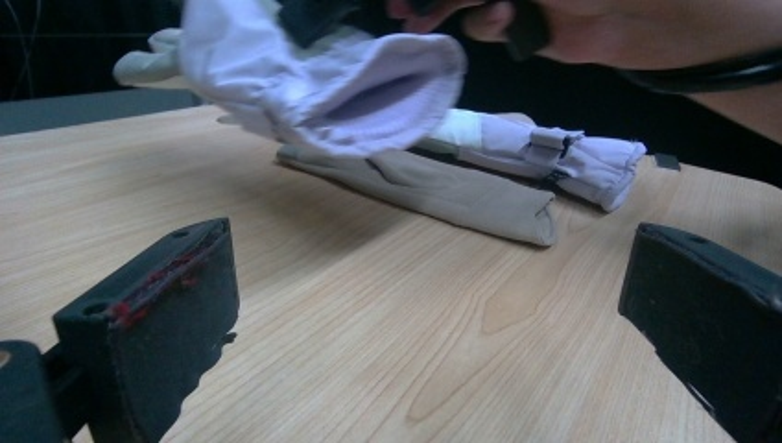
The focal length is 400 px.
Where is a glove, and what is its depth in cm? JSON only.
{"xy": [349, 96], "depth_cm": 19.1}
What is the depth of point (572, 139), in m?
0.318
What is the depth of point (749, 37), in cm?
18.9
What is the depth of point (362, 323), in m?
0.188
